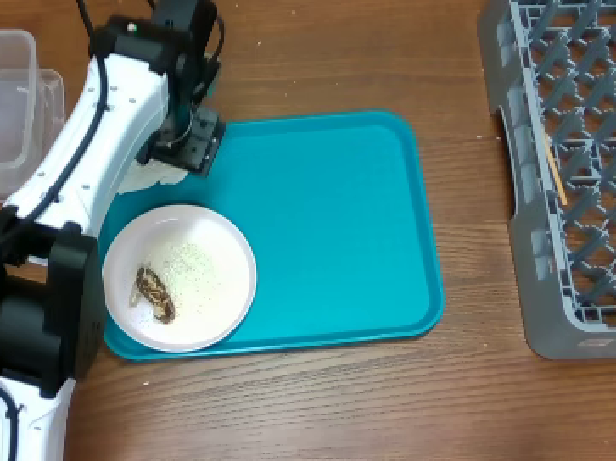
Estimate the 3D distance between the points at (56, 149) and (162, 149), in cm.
25.5
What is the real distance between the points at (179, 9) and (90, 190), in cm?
24.6
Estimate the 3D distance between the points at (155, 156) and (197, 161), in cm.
4.9
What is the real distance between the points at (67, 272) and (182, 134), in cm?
31.5
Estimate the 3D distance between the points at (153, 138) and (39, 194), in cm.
26.0
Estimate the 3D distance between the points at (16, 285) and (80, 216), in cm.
8.1
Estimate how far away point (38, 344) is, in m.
0.547
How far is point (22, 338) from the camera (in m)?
0.548
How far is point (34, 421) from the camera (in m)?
0.589
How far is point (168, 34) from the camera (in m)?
0.638
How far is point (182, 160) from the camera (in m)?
0.810
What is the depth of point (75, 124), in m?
0.579
